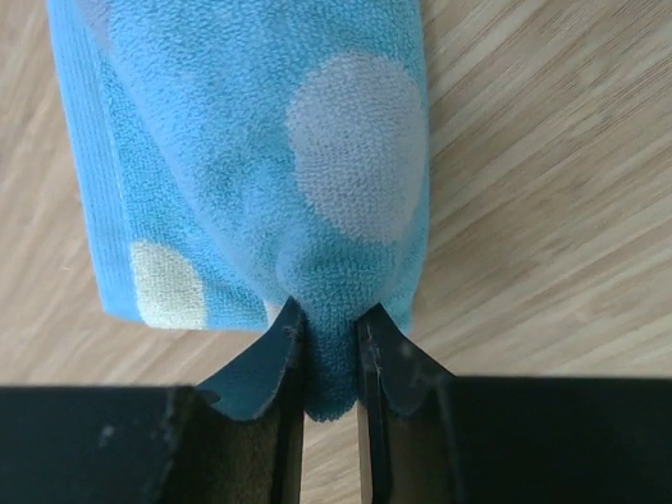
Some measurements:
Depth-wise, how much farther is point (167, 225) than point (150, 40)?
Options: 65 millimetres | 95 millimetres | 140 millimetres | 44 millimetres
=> 44 millimetres
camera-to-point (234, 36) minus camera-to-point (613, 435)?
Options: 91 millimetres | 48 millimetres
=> 91 millimetres
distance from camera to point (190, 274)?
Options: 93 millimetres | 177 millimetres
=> 177 millimetres
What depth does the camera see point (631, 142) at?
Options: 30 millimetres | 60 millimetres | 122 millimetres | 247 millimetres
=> 122 millimetres
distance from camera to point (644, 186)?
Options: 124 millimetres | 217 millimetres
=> 124 millimetres
